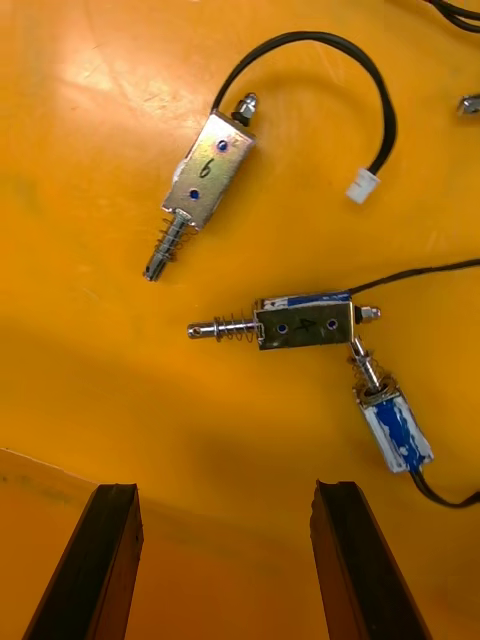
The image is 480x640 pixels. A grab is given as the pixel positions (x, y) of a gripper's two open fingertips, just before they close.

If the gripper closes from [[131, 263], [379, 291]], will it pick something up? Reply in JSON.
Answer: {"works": false, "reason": "blocked"}

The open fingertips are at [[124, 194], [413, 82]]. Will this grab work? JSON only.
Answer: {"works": true}

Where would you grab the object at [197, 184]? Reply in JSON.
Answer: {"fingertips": [[195, 43], [264, 227]]}

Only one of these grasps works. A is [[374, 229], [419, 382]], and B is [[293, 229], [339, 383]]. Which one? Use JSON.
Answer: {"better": "B", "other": "slips"}

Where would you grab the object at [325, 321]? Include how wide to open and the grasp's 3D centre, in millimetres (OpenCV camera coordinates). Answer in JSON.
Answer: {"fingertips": [[284, 259], [305, 367]], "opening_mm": 38, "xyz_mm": [21, 2, 130]}

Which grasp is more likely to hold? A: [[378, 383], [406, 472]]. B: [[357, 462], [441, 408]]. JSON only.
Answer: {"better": "B", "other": "too_narrow"}

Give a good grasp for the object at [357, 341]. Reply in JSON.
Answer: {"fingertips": [[343, 450], [444, 408]]}

